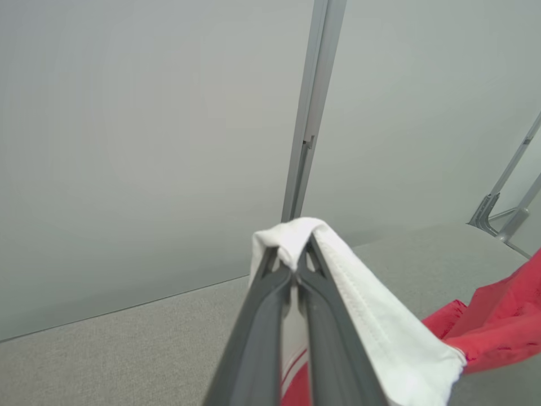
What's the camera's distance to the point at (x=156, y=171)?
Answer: Around 0.522 m.
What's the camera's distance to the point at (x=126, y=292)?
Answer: Around 0.634 m.
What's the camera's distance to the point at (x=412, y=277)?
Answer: Around 0.456 m.
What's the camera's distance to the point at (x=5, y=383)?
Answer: Around 0.289 m.
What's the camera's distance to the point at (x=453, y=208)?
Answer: Around 1.032 m.
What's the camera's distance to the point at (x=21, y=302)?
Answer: Around 0.544 m.
